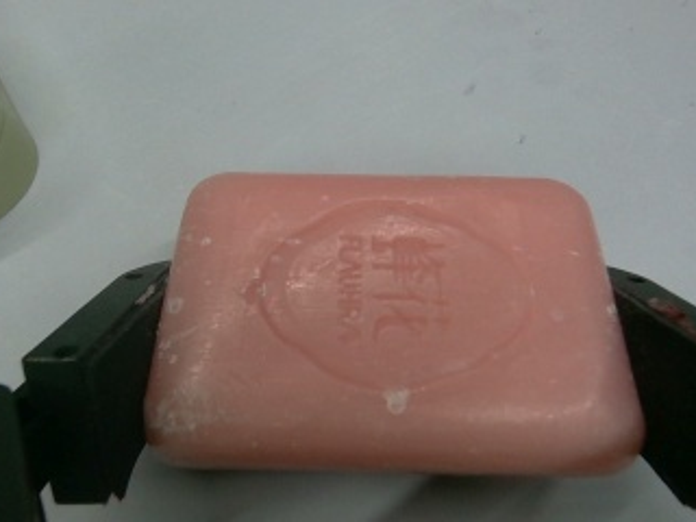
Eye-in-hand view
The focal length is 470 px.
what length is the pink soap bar ~72 millimetres
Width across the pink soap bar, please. ~48 millimetres
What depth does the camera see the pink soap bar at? ~70 millimetres
